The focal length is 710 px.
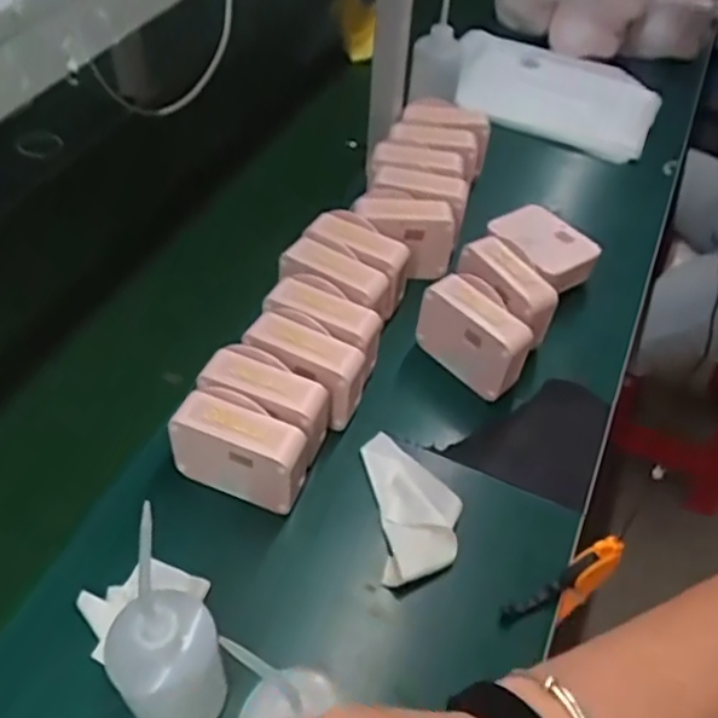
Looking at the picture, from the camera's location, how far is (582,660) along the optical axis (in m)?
0.341

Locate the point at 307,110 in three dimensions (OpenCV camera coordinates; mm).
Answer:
(-92, -446, 1277)

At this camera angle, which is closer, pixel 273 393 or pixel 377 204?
pixel 273 393

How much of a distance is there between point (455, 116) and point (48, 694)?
33.34 inches

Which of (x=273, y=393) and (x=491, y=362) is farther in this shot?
(x=491, y=362)

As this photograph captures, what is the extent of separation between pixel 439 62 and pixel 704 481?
37.34 inches

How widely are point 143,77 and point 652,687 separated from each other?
117.8 centimetres

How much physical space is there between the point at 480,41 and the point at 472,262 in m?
0.680

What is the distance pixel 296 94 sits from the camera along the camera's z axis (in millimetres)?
1275

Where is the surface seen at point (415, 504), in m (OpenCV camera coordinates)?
(0.056, 0.145, 0.706)

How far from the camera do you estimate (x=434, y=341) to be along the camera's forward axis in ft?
2.727

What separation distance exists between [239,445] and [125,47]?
2.641ft

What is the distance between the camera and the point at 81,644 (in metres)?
0.671

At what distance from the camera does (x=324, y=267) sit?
79.8 cm

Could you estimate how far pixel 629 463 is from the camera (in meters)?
1.404

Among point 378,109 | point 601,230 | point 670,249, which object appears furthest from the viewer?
point 670,249

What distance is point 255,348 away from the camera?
0.717m

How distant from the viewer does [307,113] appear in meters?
1.277

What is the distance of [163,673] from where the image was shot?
1.555ft

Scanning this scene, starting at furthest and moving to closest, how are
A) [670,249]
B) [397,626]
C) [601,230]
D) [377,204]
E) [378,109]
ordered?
[670,249] > [601,230] > [378,109] > [377,204] > [397,626]

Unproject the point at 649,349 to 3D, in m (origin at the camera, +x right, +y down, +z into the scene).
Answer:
(0.466, -0.015, 1.140)

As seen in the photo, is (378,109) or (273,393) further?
(378,109)

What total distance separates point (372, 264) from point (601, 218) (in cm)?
55.4
